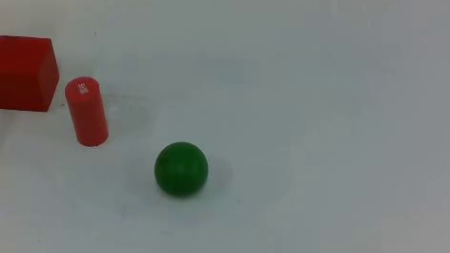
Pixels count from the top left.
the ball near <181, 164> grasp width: 41 mm
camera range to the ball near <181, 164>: 444 mm
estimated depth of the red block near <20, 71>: 500 mm
